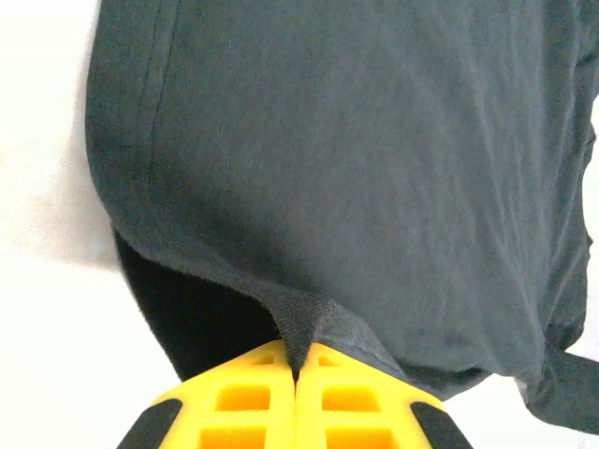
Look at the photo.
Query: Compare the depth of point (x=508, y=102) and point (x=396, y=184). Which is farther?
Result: point (x=508, y=102)
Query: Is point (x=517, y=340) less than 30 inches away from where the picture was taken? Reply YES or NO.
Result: YES
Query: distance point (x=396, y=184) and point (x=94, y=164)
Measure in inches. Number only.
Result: 6.7
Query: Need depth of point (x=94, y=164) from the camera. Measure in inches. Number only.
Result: 4.7
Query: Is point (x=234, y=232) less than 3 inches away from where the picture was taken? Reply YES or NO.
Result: NO
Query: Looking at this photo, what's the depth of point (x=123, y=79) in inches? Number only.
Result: 4.8
